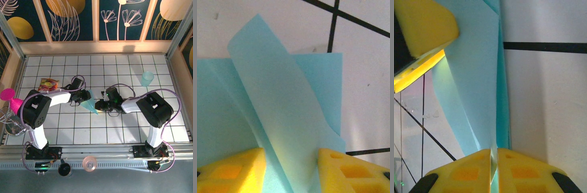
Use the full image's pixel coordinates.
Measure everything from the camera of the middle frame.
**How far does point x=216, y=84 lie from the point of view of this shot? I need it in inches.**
It's about 3 inches away.

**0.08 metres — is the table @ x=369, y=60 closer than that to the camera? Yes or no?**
no

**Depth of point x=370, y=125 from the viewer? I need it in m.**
0.14 metres, roughly.

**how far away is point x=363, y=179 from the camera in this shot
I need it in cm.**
6 centimetres, roughly.

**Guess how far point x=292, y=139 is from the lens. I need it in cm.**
That's 10 centimetres.

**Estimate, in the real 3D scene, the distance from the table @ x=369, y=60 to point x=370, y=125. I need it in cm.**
Looks like 5 centimetres.

